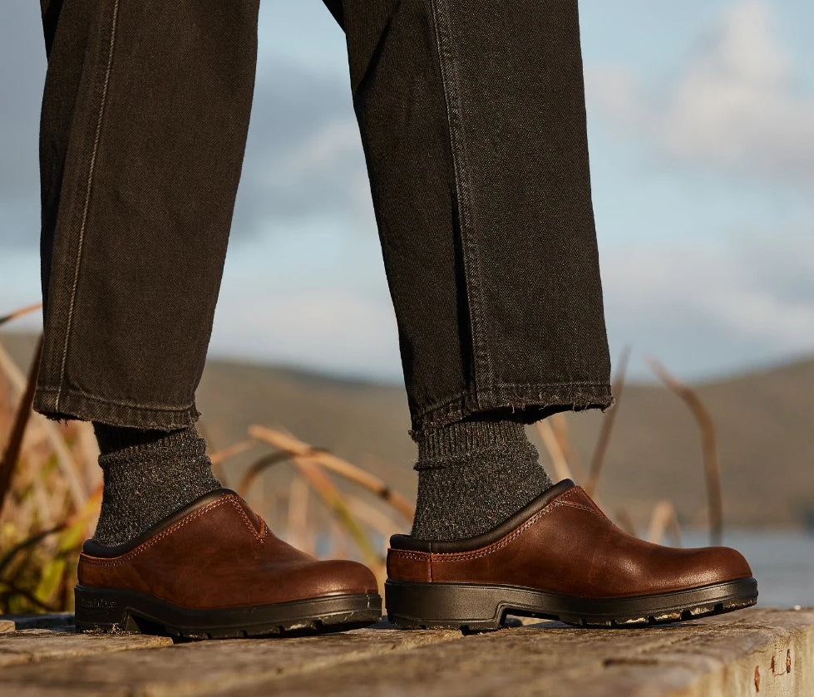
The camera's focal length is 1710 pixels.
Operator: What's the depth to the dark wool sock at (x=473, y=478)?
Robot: 4.5 feet
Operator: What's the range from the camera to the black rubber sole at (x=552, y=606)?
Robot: 4.4 feet
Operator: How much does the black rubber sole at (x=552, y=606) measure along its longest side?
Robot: 1.0 feet
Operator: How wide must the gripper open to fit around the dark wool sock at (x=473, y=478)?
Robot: 0.3 feet
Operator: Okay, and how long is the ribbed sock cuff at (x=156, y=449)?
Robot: 0.3 feet
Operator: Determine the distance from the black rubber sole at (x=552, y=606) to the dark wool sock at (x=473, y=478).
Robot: 0.4 feet
